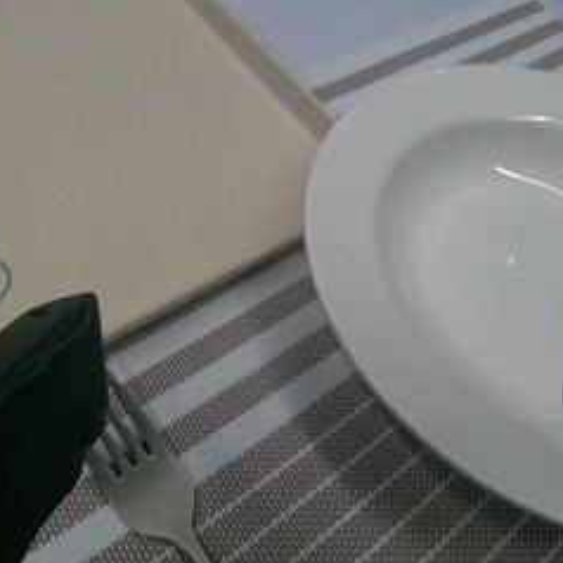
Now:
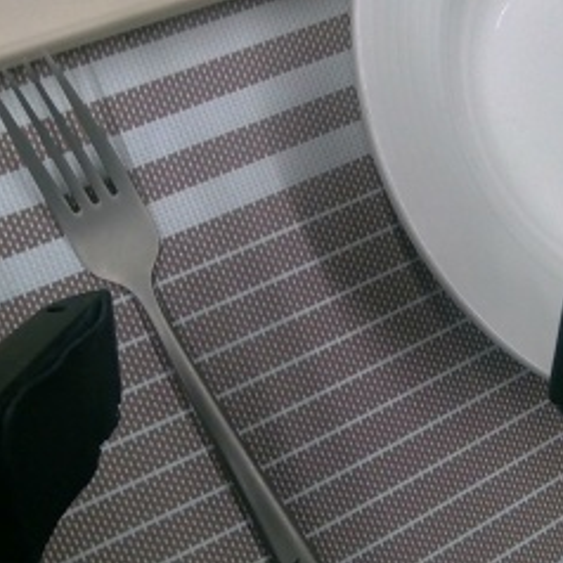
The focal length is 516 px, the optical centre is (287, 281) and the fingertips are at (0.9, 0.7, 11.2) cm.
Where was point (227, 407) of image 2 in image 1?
out of view
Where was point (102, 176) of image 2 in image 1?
[139, 440]
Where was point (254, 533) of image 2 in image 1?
out of view
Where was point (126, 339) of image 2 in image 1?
out of view
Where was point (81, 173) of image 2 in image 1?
[122, 442]
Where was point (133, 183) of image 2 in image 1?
[164, 441]
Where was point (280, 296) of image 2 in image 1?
[311, 516]
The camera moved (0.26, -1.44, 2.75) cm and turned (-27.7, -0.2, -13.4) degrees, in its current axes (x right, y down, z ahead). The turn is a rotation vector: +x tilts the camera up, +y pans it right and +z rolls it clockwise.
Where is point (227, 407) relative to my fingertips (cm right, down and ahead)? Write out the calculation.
In image 1: out of view, so can't triangulate
Depth: about 15.5 cm
Right of the camera = (x - centre x) * depth / focal length = (227 - 287) * 15.5 / 516 = -1.8 cm
Down from the camera = (y - centre y) * depth / focal length = (407 - 281) * 15.5 / 516 = 3.8 cm
Offset = (right, down, depth) - fingertips = (-1.8, 3.8, 15.5) - (0.9, 0.7, 11.2) = (-2.7, 3.1, 4.3) cm
Would closing now pinch that exact spot? no
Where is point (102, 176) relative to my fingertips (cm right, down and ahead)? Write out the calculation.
In image 1: (139, 440)
Lens distortion: small
Without the rotation = (139, 440) rotated by (27.7, 0.2, 13.4) degrees = (140, 149)
Shift in x = 140 - 102 = 38 px
Pixels from centre = 140 - 287 = -147 px
Depth = (focal length * move right - pixels from centre * move ahead) / shift = (516 * 0.26 - (-147) * 2.75) / 38 = (134.16 - (-404.25)) / 38 = 538.41 / 38 = 14.2 cm
Right of the camera = (x - centre x) * depth / focal length = (102 - 287) * 14.2 / 516 = -5.1 cm
Down from the camera = (y - centre y) * depth / focal length = (176 - 281) * 14.2 / 516 = -2.9 cm
Offset = (right, down, depth) - fingertips = (-5.1, -2.9, 14.2) - (0.9, 0.7, 11.2) = (-6.0, -3.6, 3.0) cm
Would closing now pinch that exact spot? no
